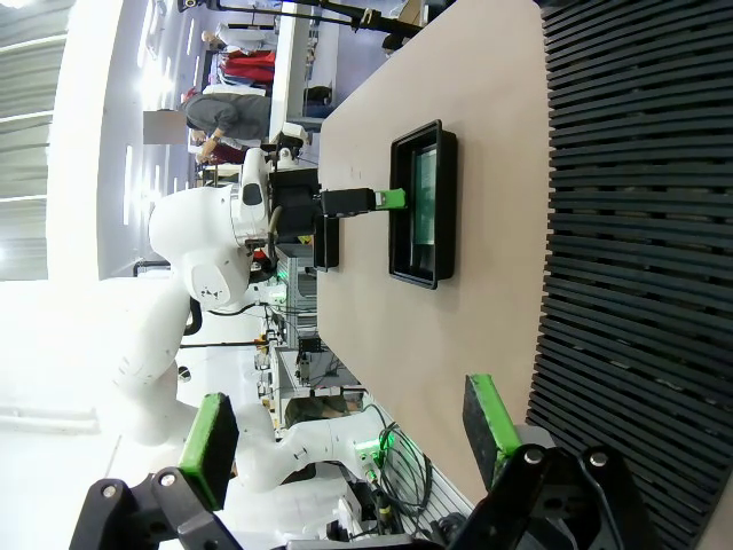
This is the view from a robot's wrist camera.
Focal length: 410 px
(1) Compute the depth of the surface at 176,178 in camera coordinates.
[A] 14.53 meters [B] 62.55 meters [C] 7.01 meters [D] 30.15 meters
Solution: [C] 7.01 meters
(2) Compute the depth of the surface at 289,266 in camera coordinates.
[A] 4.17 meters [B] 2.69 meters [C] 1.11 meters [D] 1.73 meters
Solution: [B] 2.69 meters
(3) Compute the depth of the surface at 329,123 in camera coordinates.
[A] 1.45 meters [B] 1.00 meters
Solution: [B] 1.00 meters
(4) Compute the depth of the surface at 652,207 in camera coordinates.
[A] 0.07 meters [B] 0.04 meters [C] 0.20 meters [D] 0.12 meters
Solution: [C] 0.20 meters
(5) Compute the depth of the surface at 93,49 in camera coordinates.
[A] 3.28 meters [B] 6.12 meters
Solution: [A] 3.28 meters
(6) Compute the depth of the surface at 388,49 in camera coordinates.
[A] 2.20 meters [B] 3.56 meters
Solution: [A] 2.20 meters
